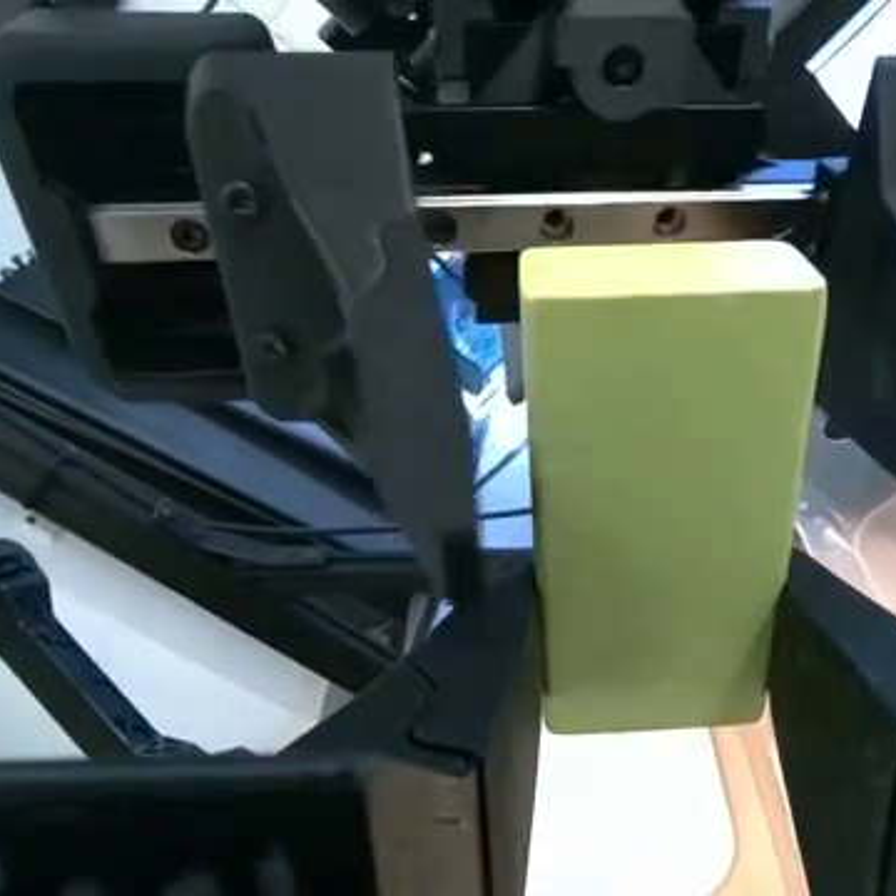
Planning a pinch grasp on the yellow-green block: how wide is it? In mm, please. Roughly is fine.
Answer: In reality, the yellow-green block is 29 millimetres wide.
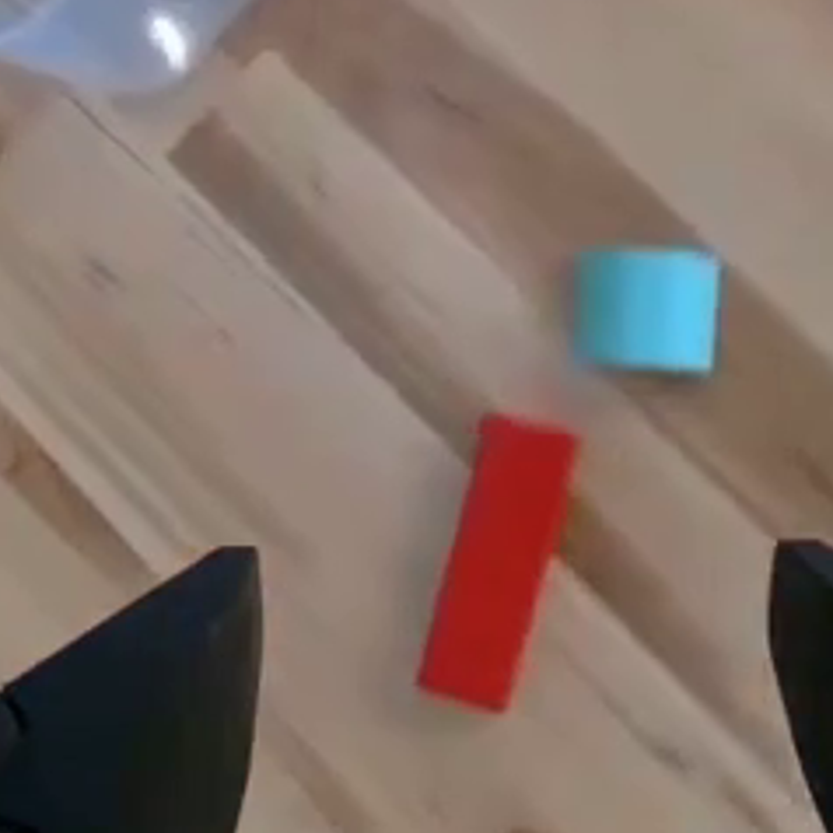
Planning a pinch grasp on the small teal block: how wide is it? In mm, please. Roughly is fine.
Answer: In reality, the small teal block is 38 millimetres wide.
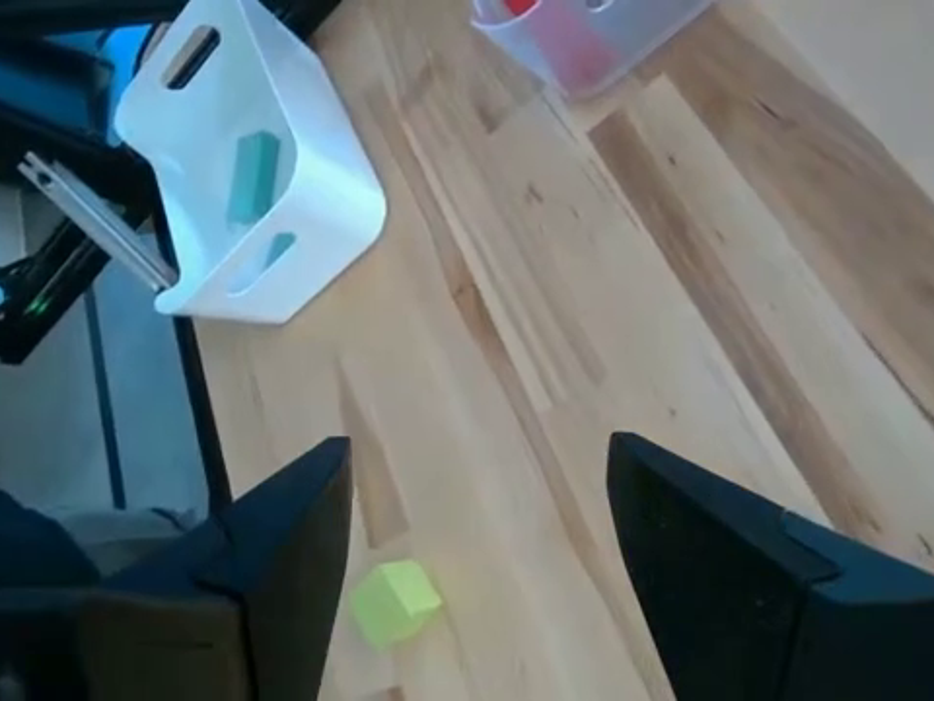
Planning a pinch grasp on the yellow-green cube: how wide is it? In mm, please. Roughly is fine.
Answer: In reality, the yellow-green cube is 43 millimetres wide.
